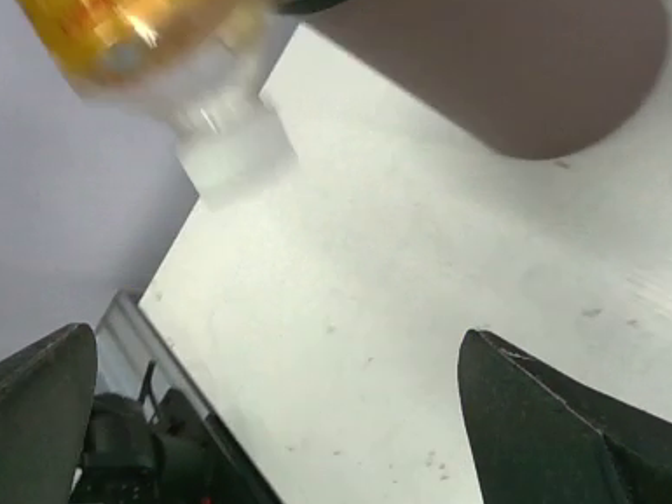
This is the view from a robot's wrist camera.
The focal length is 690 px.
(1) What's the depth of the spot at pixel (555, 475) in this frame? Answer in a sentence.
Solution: In this image, the depth of the spot at pixel (555, 475) is roughly 9.7 cm.
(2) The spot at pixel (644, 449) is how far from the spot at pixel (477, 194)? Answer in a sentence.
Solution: The distance separating the spot at pixel (477, 194) and the spot at pixel (644, 449) is roughly 47.3 cm.
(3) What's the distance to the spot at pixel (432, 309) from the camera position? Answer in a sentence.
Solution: The camera sees the spot at pixel (432, 309) at a depth of 53.9 cm.
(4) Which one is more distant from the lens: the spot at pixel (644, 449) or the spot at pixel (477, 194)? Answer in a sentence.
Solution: Checking the spot at pixel (644, 449) against the spot at pixel (477, 194), the farther from the camera turns out to be the spot at pixel (477, 194).
